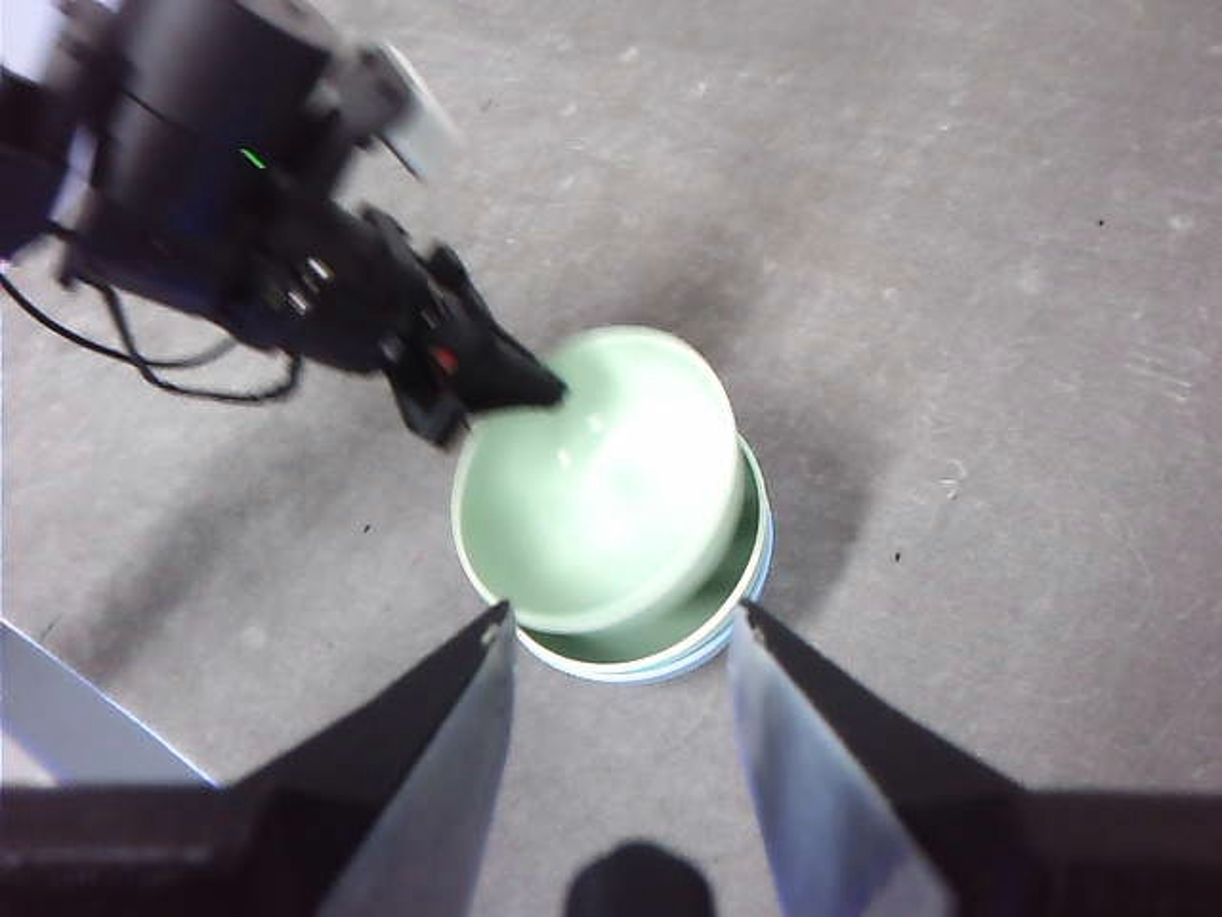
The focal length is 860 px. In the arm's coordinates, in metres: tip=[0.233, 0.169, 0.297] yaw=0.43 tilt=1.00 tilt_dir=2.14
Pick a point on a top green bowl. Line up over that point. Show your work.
Top green bowl: at (596, 505)
Spot straight below the gripper: (760, 904)
Error right in the picture ≈ -0.054 m
Error up in the picture ≈ 0.148 m
Picture right, in the arm's axes = (cos(yaw), sin(yaw)) = (cos(0.43), sin(0.43)) = (0.909, 0.417)
Picture up, in the arm's axes = (-sin(yaw), cos(yaw)) = (-0.417, 0.909)
Move = error right · picture right + error up · picture up = -0.054 · (0.909, 0.417) + 0.148 · (-0.417, 0.909) = (-0.111, 0.112) m
Goal = tip + move = (0.233, 0.169) + (-0.111, 0.112) = (0.122, 0.281) m
Length of the move = √((-0.111)² + 0.112²) = 0.158 m
Lined up to begin with (within 0.02 m)? 0.158 ≥ 0.02, so no
